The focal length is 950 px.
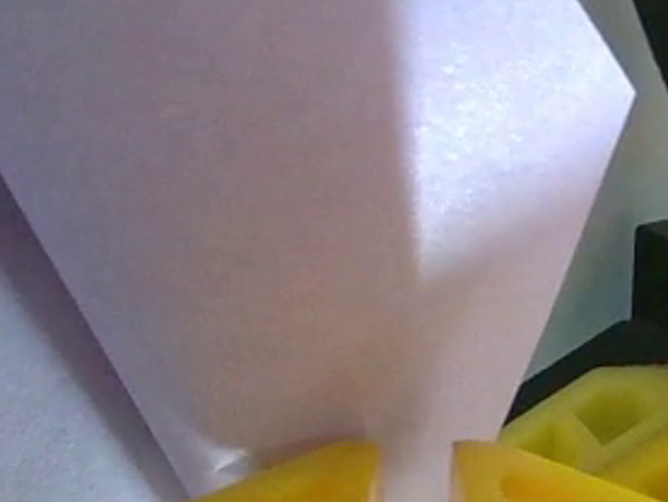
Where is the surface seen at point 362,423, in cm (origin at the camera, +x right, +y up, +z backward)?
(0.3, -1.8, -10.1)

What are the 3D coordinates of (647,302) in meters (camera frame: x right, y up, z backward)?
(0.061, -0.010, -0.182)

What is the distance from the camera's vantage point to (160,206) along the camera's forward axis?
0.08 metres

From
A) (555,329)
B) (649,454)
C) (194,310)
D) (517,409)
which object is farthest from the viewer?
(555,329)

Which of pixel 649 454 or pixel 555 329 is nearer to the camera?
pixel 649 454

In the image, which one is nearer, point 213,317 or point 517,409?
point 213,317

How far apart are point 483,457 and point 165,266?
0.03 meters

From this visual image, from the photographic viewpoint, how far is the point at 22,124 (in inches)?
3.04

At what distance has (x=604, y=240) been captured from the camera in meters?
0.19

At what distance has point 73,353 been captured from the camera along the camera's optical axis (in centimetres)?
9.6

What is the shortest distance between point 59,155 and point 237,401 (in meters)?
0.03

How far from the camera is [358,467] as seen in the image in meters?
0.09

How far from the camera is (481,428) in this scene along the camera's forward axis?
0.11 metres

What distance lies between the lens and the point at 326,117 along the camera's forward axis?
3.31 inches

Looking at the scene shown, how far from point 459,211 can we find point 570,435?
0.202 feet

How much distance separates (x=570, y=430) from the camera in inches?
5.63

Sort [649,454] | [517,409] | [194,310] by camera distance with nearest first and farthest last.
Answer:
1. [194,310]
2. [649,454]
3. [517,409]

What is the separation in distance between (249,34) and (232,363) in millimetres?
32

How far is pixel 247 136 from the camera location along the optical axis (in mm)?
83

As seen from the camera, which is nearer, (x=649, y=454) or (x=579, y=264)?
(x=649, y=454)

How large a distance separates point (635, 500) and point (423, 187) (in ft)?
0.11

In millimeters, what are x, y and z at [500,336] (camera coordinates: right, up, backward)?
(19, -9, -106)
